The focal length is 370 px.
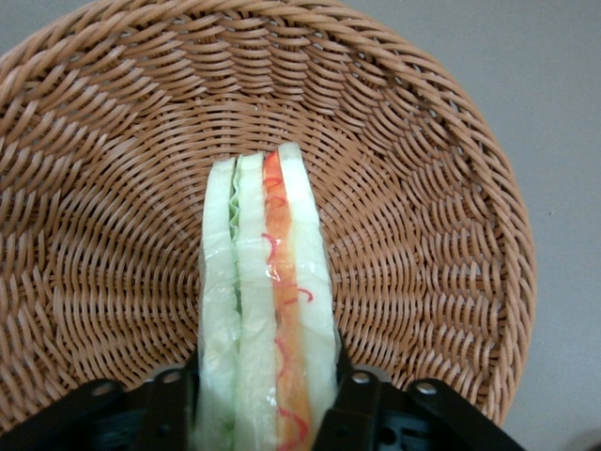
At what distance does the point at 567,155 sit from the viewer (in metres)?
0.239

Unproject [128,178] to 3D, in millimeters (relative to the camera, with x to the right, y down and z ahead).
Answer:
(-96, -29, 198)

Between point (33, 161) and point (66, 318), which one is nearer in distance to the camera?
point (33, 161)

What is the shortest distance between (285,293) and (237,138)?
0.109 metres

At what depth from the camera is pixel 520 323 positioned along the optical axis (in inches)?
7.09

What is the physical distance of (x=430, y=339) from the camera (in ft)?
0.710

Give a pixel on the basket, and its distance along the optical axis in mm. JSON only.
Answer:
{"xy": [113, 188], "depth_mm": 199}

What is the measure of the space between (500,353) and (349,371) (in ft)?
0.341

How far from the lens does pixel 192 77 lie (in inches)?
7.36

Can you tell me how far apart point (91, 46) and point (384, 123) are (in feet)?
0.466

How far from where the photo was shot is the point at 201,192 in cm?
20.6

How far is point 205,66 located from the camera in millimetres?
182

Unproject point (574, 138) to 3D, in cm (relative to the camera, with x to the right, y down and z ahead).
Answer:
(17.9, -6.0, 23.8)

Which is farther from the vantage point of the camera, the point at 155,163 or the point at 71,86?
the point at 155,163

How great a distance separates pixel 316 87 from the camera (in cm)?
19.1

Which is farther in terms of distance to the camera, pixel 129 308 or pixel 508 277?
pixel 129 308

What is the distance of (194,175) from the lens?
0.669 ft

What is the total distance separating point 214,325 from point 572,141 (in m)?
0.254
